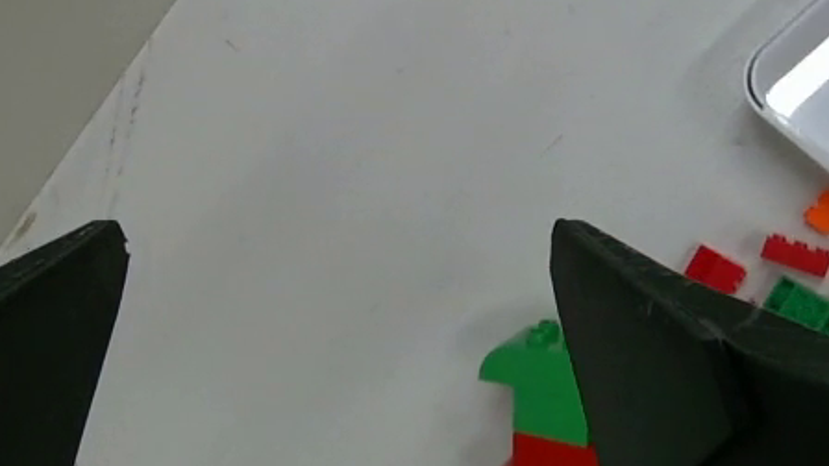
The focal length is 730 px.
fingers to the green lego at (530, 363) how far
0.184 meters.
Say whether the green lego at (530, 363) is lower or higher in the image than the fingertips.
Lower.
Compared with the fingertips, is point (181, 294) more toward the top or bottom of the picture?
Bottom.
